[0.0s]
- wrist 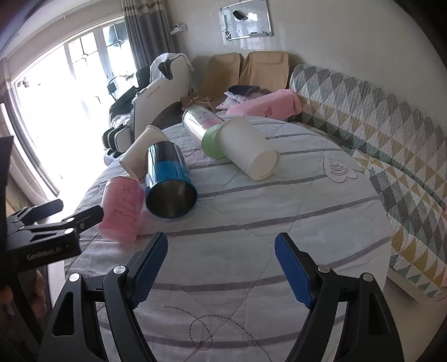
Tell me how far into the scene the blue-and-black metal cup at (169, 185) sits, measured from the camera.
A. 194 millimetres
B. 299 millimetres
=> A. 194 millimetres
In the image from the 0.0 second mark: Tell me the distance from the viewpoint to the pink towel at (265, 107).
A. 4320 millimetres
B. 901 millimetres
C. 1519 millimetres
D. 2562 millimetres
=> B. 901 millimetres
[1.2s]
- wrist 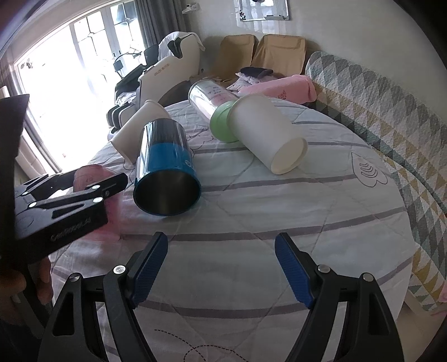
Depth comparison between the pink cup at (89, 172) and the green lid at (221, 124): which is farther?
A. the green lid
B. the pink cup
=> A. the green lid
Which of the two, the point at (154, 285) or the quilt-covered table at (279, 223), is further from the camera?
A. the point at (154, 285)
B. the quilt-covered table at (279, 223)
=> B. the quilt-covered table at (279, 223)
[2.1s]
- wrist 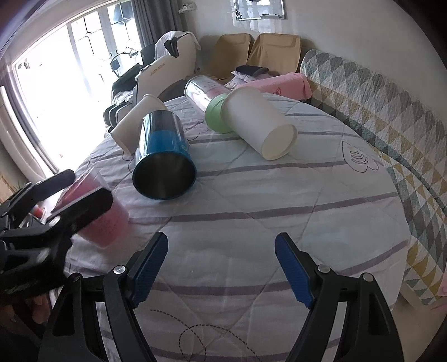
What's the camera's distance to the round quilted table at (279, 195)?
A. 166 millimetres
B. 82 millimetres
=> A. 166 millimetres
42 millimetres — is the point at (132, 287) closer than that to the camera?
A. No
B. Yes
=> A. No
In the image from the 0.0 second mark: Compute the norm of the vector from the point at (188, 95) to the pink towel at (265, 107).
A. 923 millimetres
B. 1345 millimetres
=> B. 1345 millimetres
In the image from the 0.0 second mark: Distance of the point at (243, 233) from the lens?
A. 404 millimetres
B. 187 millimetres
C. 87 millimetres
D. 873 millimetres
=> B. 187 millimetres
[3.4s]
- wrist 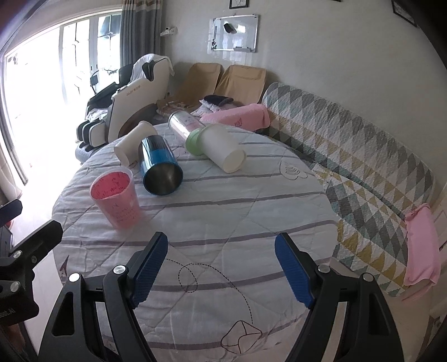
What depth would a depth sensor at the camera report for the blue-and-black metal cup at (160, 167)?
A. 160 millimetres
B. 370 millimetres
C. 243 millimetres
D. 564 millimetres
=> C. 243 millimetres
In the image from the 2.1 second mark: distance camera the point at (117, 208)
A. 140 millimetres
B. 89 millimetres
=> A. 140 millimetres
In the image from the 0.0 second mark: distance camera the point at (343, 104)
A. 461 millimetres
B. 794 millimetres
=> B. 794 millimetres
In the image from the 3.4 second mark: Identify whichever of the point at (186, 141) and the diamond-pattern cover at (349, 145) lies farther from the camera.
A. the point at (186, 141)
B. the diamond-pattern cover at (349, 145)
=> B. the diamond-pattern cover at (349, 145)
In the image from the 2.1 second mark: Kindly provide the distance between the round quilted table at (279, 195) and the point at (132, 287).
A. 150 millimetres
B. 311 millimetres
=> A. 150 millimetres
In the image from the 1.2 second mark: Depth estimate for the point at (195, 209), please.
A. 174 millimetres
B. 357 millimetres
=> A. 174 millimetres
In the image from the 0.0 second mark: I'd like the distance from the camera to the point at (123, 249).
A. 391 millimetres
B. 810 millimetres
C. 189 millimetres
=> C. 189 millimetres
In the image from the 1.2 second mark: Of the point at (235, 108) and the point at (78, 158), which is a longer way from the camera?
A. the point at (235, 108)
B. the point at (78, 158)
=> B. the point at (78, 158)
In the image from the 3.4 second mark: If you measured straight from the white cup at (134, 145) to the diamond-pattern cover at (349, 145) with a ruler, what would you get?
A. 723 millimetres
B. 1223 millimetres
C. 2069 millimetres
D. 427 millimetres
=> B. 1223 millimetres
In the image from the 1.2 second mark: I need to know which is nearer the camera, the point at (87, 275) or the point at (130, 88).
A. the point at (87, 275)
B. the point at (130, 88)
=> A. the point at (87, 275)
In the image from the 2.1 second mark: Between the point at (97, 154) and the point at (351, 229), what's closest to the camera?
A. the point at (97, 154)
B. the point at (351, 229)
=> B. the point at (351, 229)
